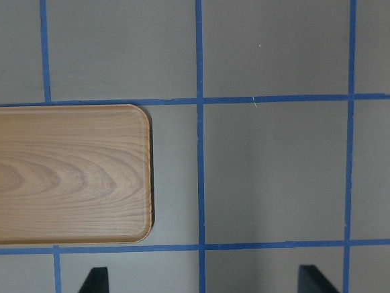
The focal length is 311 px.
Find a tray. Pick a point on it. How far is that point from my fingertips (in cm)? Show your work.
Where the fingertips would meet: pixel (201, 274), depth ≈ 16.0 cm
Tray: pixel (54, 174), depth ≈ 50.7 cm
Forward = object depth - fingertip depth = 50.7 - 16.0 = 34.7 cm
Right of the fingertips ≈ -21.1 cm
Down from the fingertips ≈ -3.8 cm
Total distance = sqrt(forward^2 + right^2 + down^2) = sqrt(34.7^2 + (-21.1)^2 + (-3.8)^2) = 40.8 cm
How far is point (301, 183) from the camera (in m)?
0.511
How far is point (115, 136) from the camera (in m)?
0.502
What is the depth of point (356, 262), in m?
0.522
